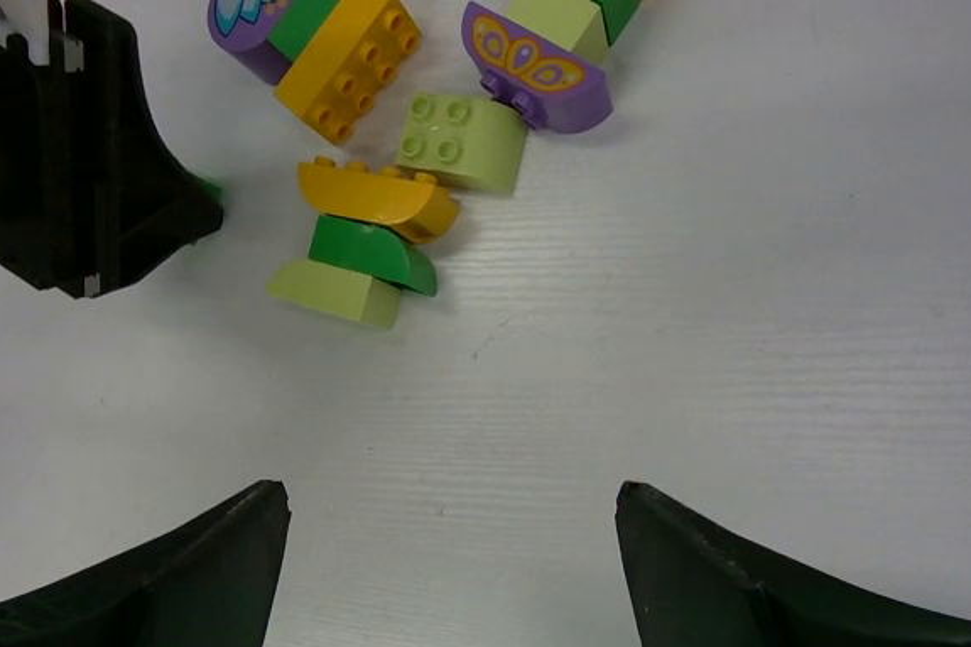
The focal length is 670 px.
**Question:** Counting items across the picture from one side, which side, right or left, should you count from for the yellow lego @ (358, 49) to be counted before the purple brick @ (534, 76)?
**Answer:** Left

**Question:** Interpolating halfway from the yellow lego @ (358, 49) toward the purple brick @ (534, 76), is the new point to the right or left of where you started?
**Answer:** Right

